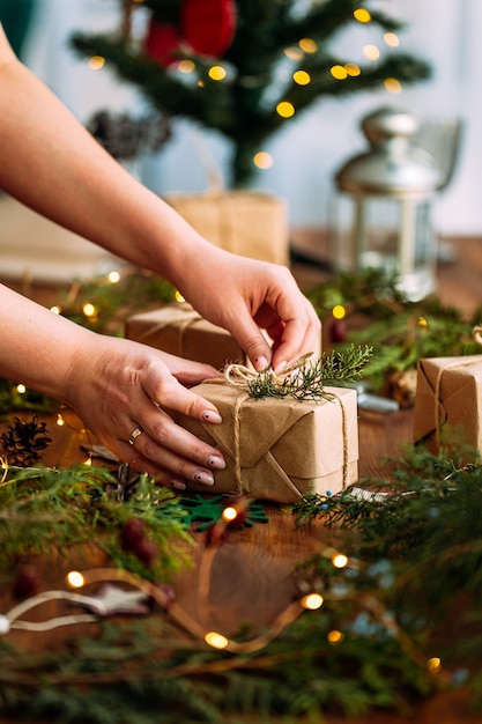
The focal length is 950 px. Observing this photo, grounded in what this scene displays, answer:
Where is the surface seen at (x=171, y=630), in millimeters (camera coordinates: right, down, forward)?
(-47, 183, 644)

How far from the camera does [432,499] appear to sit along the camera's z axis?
77cm

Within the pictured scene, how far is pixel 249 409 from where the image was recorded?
85cm

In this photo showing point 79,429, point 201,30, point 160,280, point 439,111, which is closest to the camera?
point 79,429

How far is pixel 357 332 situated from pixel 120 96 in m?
2.36

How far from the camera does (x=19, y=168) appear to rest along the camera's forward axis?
1174 mm

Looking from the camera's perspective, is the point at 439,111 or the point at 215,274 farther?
the point at 439,111

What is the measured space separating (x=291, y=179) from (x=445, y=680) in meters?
3.08

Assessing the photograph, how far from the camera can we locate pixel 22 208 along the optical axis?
75.0 inches

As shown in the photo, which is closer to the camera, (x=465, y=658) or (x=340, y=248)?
(x=465, y=658)

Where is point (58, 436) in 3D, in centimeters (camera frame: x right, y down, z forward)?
(-20, 8, 104)

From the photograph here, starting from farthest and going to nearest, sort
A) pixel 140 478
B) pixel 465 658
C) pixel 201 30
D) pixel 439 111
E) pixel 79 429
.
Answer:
pixel 439 111
pixel 201 30
pixel 79 429
pixel 140 478
pixel 465 658

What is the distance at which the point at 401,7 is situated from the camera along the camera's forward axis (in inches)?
126

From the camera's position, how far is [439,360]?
37.8 inches

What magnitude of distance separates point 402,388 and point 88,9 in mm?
2624

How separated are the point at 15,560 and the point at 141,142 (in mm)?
1273

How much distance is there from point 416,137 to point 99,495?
1360 millimetres

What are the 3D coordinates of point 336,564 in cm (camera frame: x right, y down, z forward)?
(7, 15, 71)

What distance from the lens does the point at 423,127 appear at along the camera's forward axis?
2070 mm

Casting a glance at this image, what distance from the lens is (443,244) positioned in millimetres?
2291

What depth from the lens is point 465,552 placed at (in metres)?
0.67

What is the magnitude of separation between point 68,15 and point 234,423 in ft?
9.64

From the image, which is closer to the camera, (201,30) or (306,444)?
(306,444)
